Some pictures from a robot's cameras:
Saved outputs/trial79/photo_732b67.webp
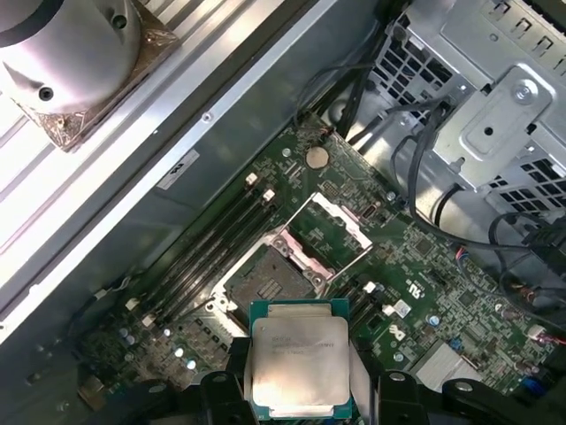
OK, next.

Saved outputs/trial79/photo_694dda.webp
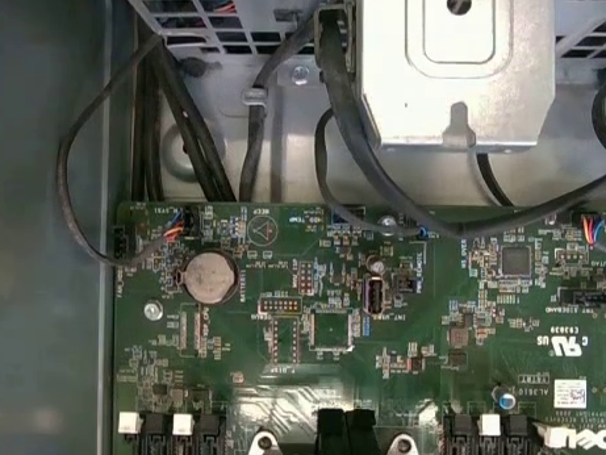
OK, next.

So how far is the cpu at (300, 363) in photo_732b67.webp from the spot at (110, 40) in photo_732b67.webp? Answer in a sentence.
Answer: The distance is about 30.7 cm.
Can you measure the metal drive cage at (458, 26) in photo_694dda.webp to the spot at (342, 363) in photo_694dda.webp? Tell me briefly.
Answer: Around 13.4 cm, point to point.
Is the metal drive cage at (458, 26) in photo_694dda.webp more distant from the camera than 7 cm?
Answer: Yep.
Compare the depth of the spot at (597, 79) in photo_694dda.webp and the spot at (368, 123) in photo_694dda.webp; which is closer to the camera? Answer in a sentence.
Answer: The closer one is the spot at (368, 123) in photo_694dda.webp.
